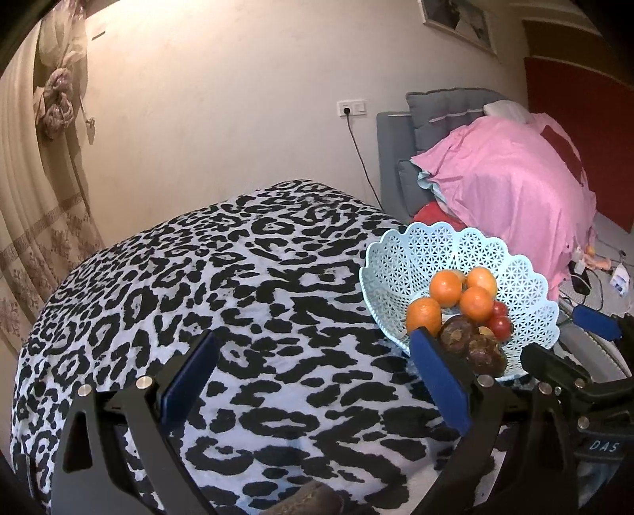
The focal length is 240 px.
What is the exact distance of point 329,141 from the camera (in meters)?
1.229

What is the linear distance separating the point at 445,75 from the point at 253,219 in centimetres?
187.2

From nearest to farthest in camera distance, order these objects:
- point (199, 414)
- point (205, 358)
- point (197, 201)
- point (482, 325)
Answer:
point (205, 358)
point (199, 414)
point (482, 325)
point (197, 201)

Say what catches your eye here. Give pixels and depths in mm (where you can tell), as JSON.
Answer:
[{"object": "brown fruit", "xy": [313, 501]}, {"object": "pale blue lattice basket", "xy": [412, 258], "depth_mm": 280}, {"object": "leopard-print cloth", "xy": [222, 269], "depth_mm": 332}]

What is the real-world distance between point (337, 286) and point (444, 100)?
1467 mm

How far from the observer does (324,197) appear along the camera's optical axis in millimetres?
503

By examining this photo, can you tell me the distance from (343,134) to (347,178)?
10.39 inches

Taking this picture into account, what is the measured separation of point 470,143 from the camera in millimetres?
1000

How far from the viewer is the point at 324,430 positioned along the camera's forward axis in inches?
6.13

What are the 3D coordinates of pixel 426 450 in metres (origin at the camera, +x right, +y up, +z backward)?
(0.079, -0.134, -0.120)

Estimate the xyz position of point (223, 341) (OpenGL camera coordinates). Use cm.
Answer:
(-9.6, -8.4, -23.6)

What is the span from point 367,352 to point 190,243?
363 millimetres

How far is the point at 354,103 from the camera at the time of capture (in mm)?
1166

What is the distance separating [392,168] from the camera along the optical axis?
132.2 cm

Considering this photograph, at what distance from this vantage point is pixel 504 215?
0.748 meters

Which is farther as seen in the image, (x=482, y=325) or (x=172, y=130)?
(x=172, y=130)

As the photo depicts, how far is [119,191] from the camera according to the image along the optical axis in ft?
3.011

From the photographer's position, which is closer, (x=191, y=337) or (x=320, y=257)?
(x=191, y=337)
